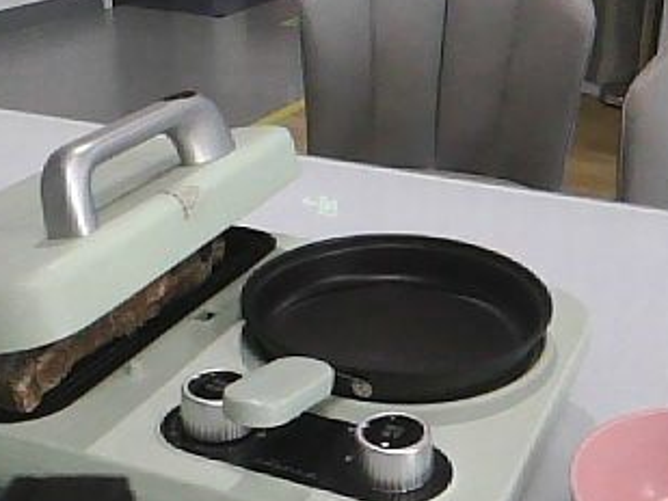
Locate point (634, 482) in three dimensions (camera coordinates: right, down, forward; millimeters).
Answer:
(137, 106, 480)

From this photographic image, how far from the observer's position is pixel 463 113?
1853mm

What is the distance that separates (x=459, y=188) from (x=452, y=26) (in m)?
0.951

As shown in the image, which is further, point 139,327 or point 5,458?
point 139,327

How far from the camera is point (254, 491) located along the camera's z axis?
436mm

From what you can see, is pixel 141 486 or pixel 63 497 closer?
pixel 63 497

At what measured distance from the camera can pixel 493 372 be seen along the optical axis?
1.637ft

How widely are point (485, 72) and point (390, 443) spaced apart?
57.18 inches

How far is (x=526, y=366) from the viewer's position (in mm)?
518

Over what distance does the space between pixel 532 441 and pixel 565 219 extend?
431 mm

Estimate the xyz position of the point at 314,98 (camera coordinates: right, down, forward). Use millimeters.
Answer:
(-32, -258, 1802)

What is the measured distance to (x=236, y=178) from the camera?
0.577 m

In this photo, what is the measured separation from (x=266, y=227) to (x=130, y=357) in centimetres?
32.9

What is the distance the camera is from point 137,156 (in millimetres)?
636

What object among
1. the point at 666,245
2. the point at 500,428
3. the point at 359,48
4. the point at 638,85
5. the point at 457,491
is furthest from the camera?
the point at 359,48

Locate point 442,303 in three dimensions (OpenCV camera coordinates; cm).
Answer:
(6.1, 3.0, 60.1)

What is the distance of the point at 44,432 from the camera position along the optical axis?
47.7 cm

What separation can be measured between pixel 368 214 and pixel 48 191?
421mm

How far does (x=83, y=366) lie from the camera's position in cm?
52.6

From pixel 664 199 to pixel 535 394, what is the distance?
83.2 cm

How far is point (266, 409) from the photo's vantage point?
42.1 centimetres

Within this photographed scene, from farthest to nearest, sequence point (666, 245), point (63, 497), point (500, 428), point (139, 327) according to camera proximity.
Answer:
1. point (666, 245)
2. point (139, 327)
3. point (500, 428)
4. point (63, 497)

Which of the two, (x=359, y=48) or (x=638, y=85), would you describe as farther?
(x=359, y=48)
